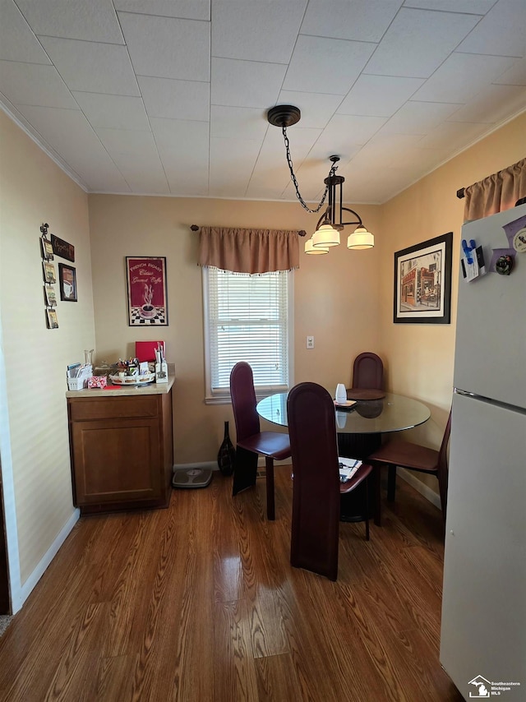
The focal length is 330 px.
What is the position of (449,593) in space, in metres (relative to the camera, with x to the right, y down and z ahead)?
(0.73, 0.95, 1.29)

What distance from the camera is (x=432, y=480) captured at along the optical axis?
2.67m

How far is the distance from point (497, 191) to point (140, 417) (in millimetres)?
2765

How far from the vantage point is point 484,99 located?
1717mm

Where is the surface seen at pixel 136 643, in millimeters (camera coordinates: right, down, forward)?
(-584, 1343, 1519)

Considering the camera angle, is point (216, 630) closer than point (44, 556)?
Yes

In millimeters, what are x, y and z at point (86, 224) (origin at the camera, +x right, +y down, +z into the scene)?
(-1537, -1100, 2879)

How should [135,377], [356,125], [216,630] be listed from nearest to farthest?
[216,630] < [356,125] < [135,377]

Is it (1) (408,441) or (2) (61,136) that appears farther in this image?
(1) (408,441)

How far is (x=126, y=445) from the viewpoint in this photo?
2.51 metres

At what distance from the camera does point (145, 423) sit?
8.25ft

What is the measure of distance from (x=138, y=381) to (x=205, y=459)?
3.72 ft

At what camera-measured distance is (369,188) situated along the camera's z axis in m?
2.95

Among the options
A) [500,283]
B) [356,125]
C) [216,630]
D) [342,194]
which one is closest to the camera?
[500,283]

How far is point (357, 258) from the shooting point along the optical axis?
3.36 metres

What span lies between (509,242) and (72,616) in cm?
248

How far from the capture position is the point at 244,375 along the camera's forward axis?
2.80 metres

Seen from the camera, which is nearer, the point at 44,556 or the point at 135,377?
the point at 44,556

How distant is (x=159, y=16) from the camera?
122 cm

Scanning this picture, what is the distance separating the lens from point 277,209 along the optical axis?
10.5 ft

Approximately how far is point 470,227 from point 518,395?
59cm

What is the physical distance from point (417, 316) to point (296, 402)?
5.40 feet

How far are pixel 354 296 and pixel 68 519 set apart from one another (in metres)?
3.09
